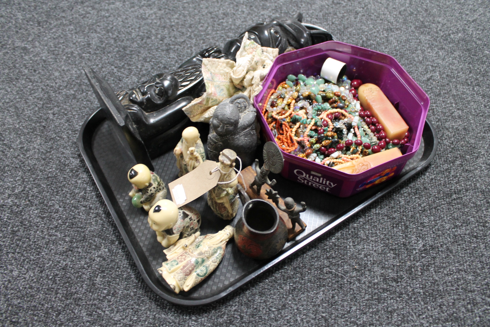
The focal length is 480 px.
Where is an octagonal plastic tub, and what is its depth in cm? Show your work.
Position in the image: (365, 73)
Opposite edges: (325, 42), (374, 183)
Span in pixels = sqrt((374 - 325)^2 + (183 - 42)^2) = 149 px
True span: about 22.2 cm
Distance = focal length * true span / span in pixels = 480 * 22.2 / 149 = 71.5 cm
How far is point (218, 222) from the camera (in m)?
0.659
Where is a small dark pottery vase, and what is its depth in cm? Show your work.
Position in the image: (260, 230)
Opposite edges: (256, 199), (263, 258)
Span in pixels = sqrt((263 - 256)^2 + (258 - 199)^2) = 59 px
True span: about 7.4 cm
Distance = focal length * true span / span in pixels = 480 * 7.4 / 59 = 60.2 cm
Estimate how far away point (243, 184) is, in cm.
66.4
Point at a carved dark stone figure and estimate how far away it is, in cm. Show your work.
Position in the image: (185, 84)
Opposite edges: (115, 131), (313, 25)
Span in pixels = sqrt((313 - 115)^2 + (131 - 25)^2) = 225 px
True span: about 32.6 cm
Distance = focal length * true span / span in pixels = 480 * 32.6 / 225 = 69.5 cm
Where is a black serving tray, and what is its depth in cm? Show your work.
Position in the image: (232, 261)
Opposite edges: (107, 207), (426, 165)
Span in pixels = sqrt((426 - 107)^2 + (207 - 165)^2) = 322 px
True span: about 44.7 cm
Distance = focal length * true span / span in pixels = 480 * 44.7 / 322 = 66.6 cm
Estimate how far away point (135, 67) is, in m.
0.904
